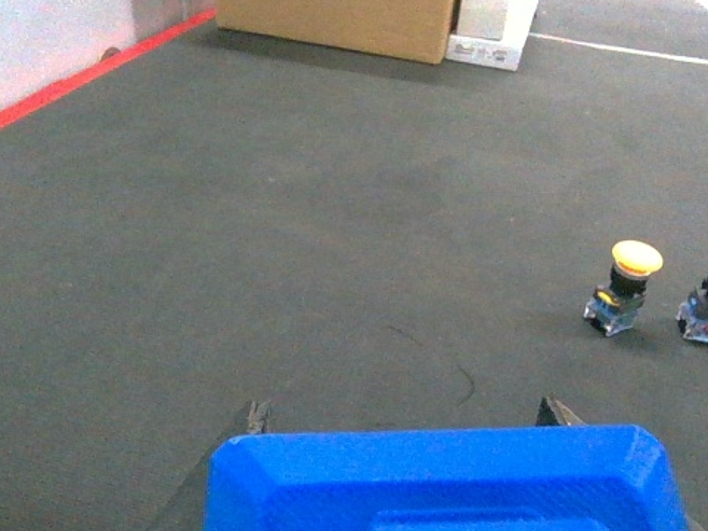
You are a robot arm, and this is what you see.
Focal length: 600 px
From this vantage point, how far off is the spot located at (x=238, y=236)?
Answer:
23.6 in
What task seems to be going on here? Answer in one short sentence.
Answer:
A robot gripper may be about to pick up or press one of the small parts, though it isn't touching any of them yet.
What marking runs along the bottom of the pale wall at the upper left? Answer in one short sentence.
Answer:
A red stripe runs along the bottom of the wall.
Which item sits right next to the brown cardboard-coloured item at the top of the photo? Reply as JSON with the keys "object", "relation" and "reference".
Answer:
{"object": "white box-like item", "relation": "next to", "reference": "brown cardboard-coloured item"}
How much farther from the camera is the spot at (x=115, y=73) than the spot at (x=314, y=465)?
Answer:
35.5 in
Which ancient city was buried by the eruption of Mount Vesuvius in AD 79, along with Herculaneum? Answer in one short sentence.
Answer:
The city was Pompeii.
farther from camera: the spot at (x=198, y=108) than the spot at (x=254, y=264)?
Answer:
yep
